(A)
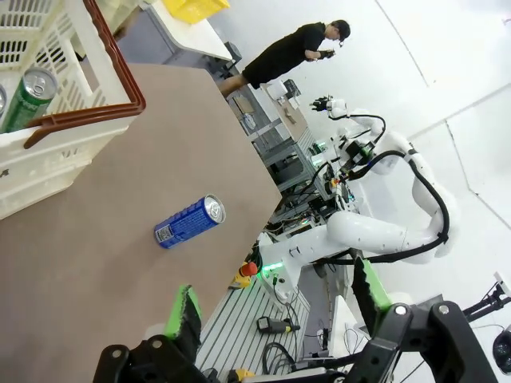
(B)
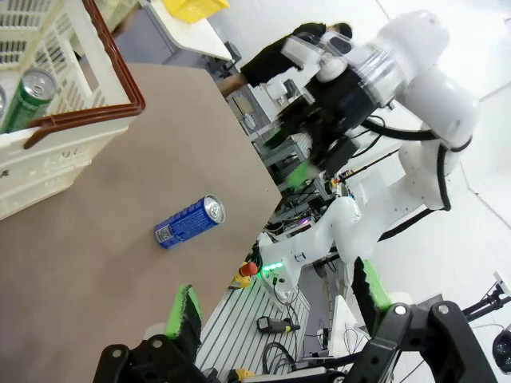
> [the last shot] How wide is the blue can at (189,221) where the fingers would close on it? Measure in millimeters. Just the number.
49
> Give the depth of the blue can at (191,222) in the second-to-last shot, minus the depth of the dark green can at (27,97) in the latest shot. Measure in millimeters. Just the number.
236
